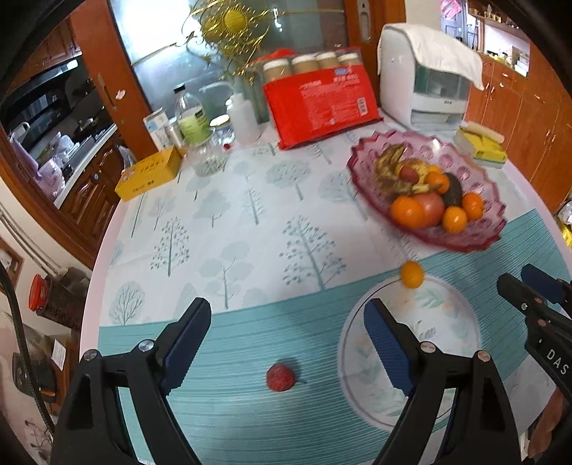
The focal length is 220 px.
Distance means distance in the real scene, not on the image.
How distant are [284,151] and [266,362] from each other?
410 millimetres

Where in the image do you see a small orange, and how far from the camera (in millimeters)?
(411, 274), 232 millimeters

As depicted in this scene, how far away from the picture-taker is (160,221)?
15.67 inches

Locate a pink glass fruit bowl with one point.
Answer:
[479,186]

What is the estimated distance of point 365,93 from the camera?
16.43 inches

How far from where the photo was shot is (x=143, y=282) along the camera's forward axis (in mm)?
319

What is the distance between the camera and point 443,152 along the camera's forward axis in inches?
12.54

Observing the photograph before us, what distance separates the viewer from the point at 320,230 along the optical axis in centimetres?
32.3

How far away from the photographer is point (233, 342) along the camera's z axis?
248 millimetres

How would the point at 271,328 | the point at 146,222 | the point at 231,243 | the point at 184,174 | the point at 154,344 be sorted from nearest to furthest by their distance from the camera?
the point at 154,344 → the point at 271,328 → the point at 231,243 → the point at 146,222 → the point at 184,174

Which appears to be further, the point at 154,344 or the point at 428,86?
the point at 428,86

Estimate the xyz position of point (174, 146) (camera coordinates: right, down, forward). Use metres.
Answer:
(-0.297, -0.260, 0.500)

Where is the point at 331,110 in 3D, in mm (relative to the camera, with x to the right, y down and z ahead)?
(104, -289, 414)

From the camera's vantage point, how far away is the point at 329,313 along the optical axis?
252mm

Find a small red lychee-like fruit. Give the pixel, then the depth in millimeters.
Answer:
(281, 377), 192 millimeters

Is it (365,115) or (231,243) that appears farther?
(365,115)

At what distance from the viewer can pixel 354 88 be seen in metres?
0.403

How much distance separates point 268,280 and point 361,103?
0.457m

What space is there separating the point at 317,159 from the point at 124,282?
1.475 ft

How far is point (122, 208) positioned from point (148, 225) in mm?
167
